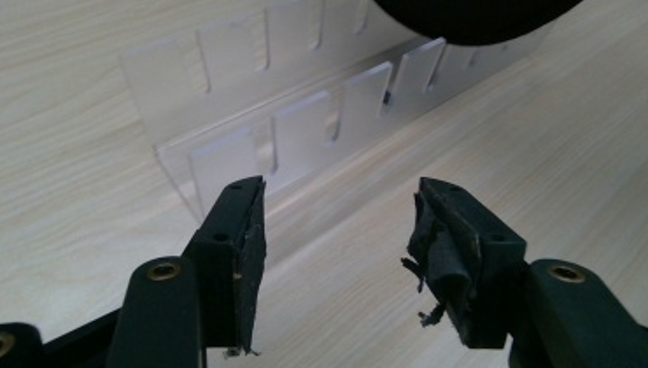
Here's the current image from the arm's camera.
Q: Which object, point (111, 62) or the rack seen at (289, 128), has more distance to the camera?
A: point (111, 62)
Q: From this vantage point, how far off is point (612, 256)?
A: around 8.7 inches
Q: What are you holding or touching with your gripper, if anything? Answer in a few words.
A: Nothing; the gripper is open and empty.
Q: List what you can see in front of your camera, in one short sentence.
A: I can see my two dark gripper fingers, a clear plastic slotted object, part of a black rounded object at the top, and a pale tabletop.
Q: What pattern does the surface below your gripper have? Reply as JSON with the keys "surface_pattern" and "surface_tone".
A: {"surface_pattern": "wood grain", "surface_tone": "light"}
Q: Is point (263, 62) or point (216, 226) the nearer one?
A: point (216, 226)
